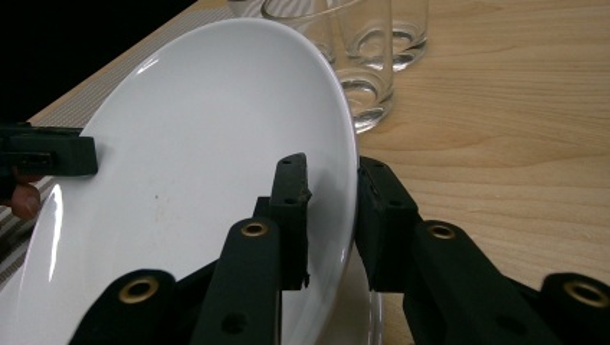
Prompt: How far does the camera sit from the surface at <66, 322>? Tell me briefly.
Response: I'd estimate 155 mm.

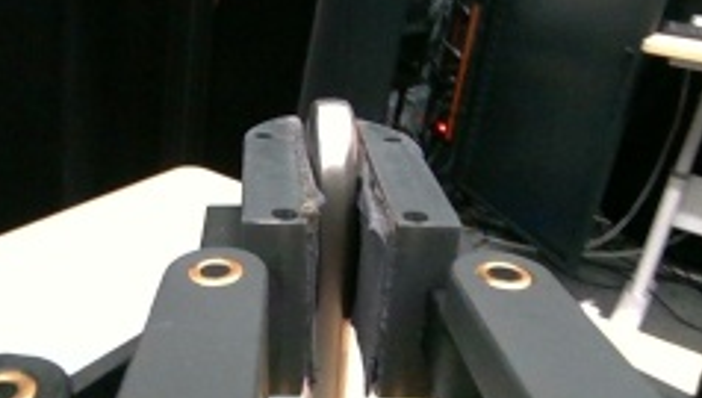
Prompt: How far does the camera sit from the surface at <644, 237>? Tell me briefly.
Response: I'd estimate 1944 mm.

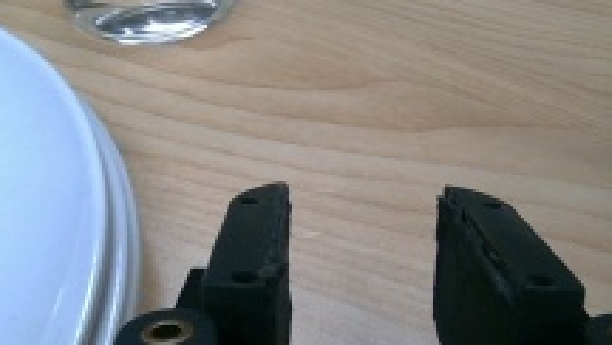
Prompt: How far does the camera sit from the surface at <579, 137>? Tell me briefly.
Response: I'd estimate 186 mm.

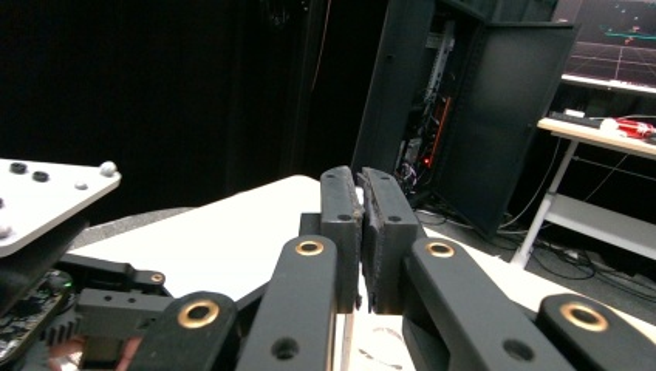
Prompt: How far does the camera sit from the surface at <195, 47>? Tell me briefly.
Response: I'd estimate 1224 mm.

